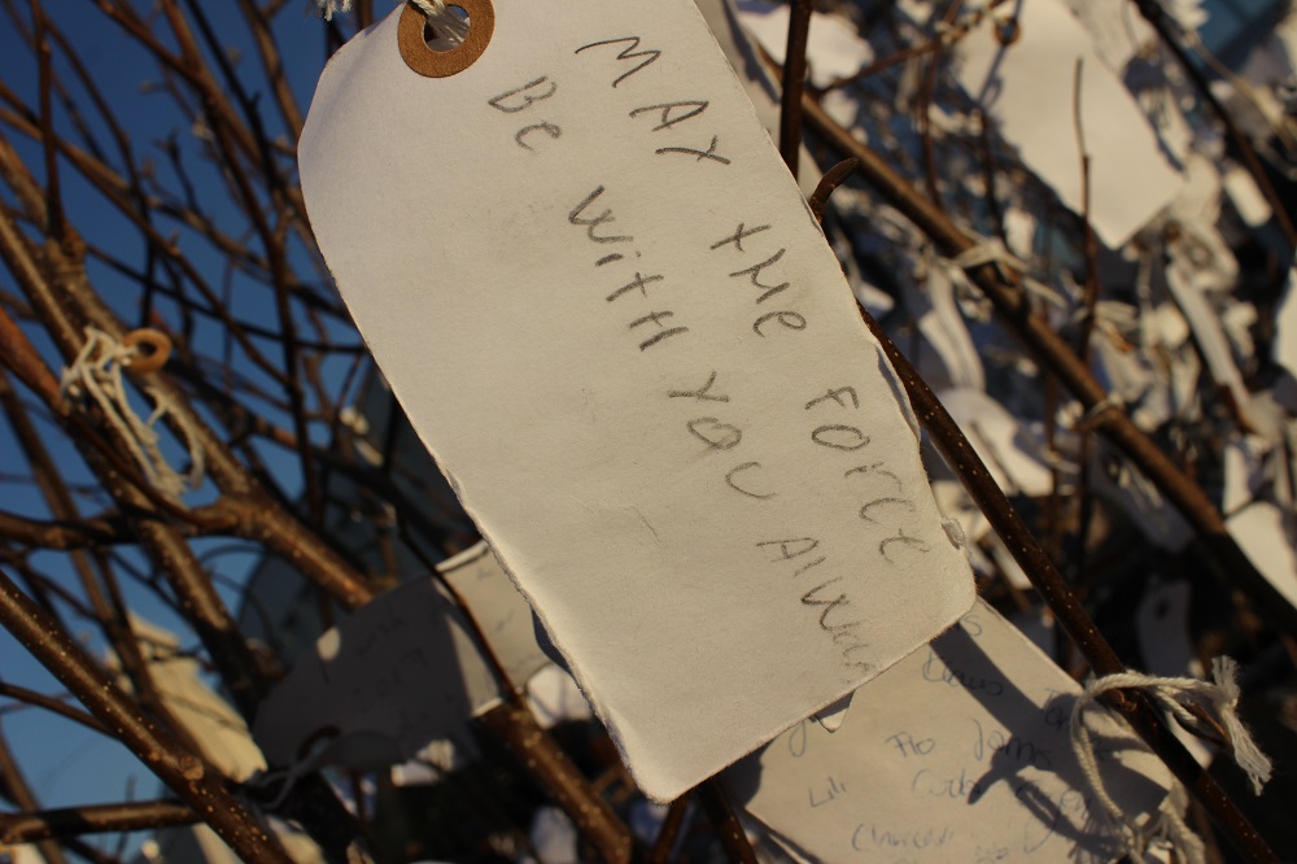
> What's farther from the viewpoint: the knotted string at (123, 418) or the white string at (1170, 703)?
knotted string
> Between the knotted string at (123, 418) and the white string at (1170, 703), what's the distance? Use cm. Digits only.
25.6
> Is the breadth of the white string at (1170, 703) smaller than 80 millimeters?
yes
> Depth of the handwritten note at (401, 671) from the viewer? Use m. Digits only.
0.330
